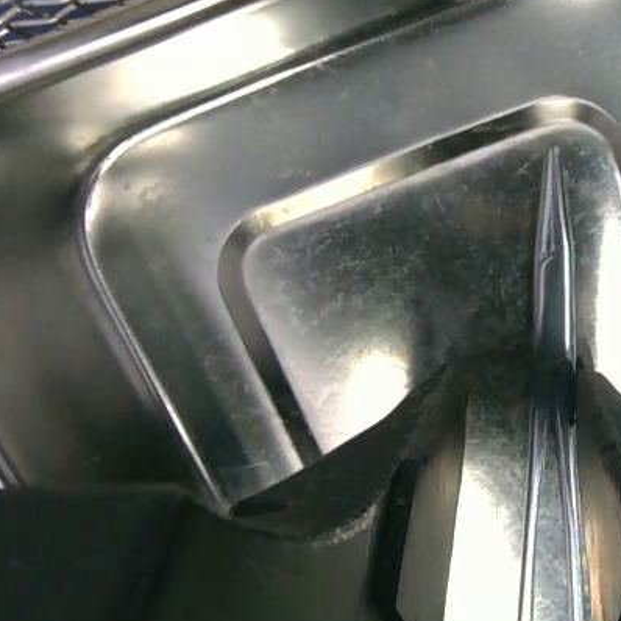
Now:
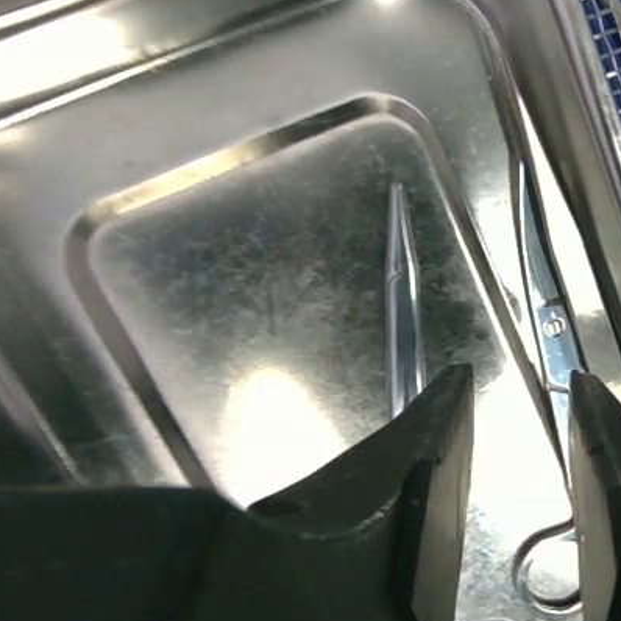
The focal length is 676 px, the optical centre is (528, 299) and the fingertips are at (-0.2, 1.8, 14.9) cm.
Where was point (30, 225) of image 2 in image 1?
[187, 234]
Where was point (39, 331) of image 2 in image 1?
[190, 348]
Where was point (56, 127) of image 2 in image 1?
[216, 129]
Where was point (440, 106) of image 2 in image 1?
out of view
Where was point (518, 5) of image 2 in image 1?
out of view
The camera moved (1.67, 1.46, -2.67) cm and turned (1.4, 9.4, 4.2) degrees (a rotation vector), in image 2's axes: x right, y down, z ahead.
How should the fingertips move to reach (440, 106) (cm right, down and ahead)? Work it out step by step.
In image 1: out of view, so can't triangulate
Depth by eye: about 16.4 cm
Right of the camera = (x - centre x) * depth / focal length = (440 - 528) * 16.4 / 676 = -2.1 cm
Down from the camera = (y - centre y) * depth / focal length = (106 - 299) * 16.4 / 676 = -4.7 cm
Offset = (right, down, depth) - fingertips = (-2.1, -4.7, 16.4) - (-0.2, 1.8, 14.9) = (-1.9, -6.5, 1.5) cm
If I closed now, would that point be between the fingertips? no
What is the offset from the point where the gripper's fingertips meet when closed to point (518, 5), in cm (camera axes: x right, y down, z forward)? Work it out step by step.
In image 1: out of view, so can't triangulate
Depth by eye: about 15.4 cm
Right of the camera = (x - centre x) * depth / focal length = (518 - 528) * 15.4 / 676 = -0.2 cm
Down from the camera = (y - centre y) * depth / focal length = (5 - 299) * 15.4 / 676 = -6.7 cm
Offset = (right, down, depth) - fingertips = (-0.2, -6.7, 15.4) - (-0.2, 1.8, 14.9) = (0.0, -8.5, 0.5) cm
If I closed now, would that point be between the fingertips? no
